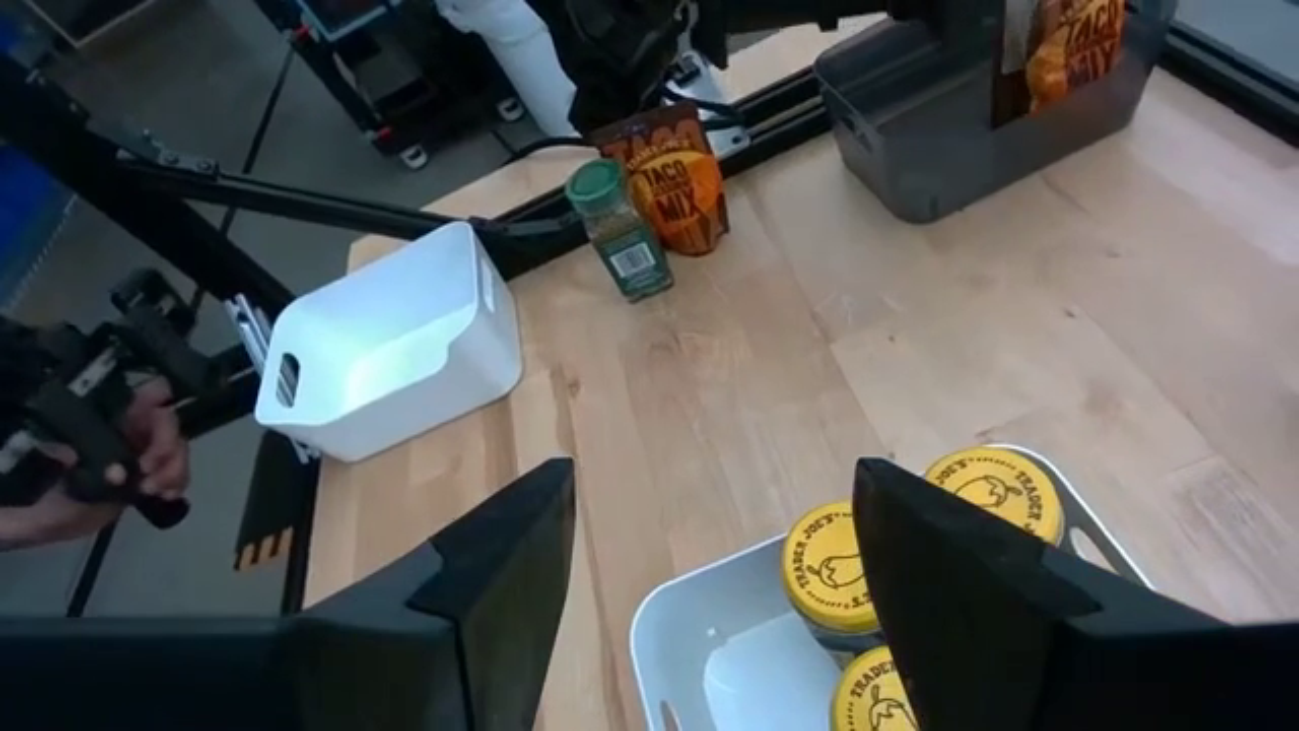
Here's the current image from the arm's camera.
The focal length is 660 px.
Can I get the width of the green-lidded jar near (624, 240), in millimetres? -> Something like 39 millimetres.
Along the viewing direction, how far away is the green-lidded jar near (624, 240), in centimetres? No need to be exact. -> About 48 centimetres from the camera.
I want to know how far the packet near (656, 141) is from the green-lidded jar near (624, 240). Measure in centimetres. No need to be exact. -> ~7 centimetres
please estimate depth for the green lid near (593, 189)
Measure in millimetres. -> It's 450 millimetres away.
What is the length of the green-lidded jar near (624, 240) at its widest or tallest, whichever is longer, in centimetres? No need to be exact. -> I'd put the green-lidded jar near (624, 240) at 11 centimetres.
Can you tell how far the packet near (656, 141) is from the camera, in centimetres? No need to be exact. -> The depth is 47 centimetres.
